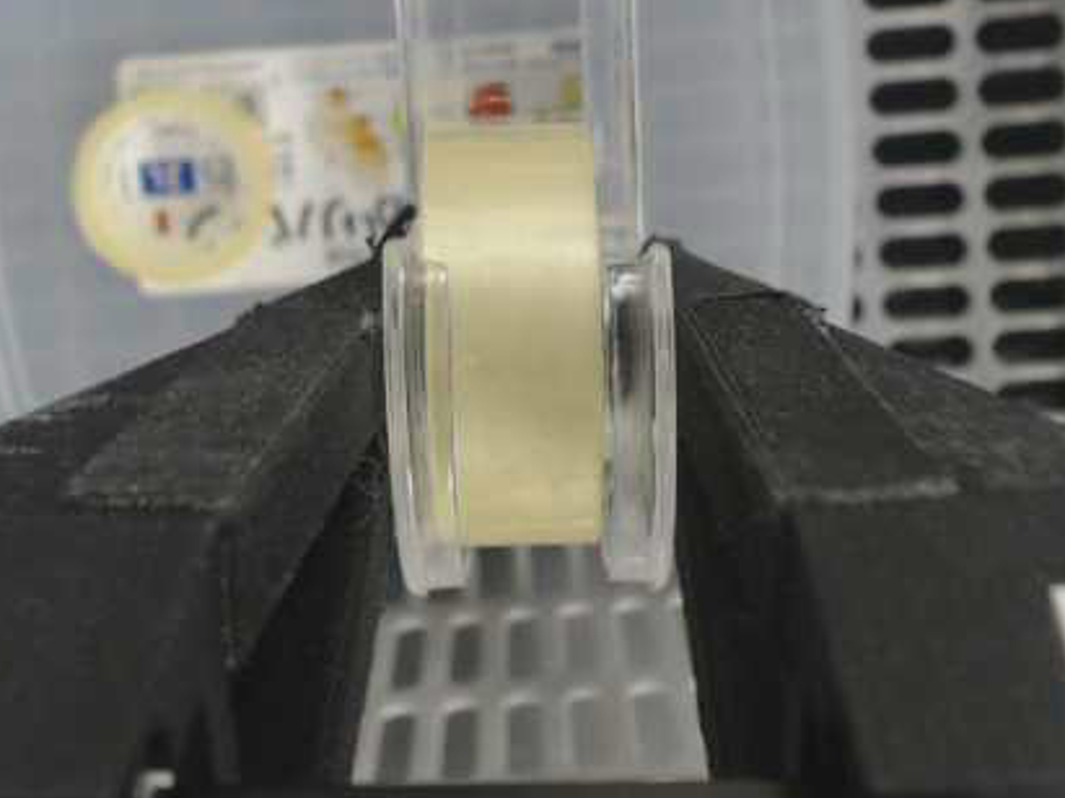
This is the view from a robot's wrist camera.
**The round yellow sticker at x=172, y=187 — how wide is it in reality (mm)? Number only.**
42

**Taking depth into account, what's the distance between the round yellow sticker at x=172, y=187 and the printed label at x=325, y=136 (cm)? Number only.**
3.6

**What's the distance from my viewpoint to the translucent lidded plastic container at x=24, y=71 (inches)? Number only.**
14.3

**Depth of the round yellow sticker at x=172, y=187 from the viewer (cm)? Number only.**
36.9

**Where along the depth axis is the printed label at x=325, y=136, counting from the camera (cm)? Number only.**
36.9

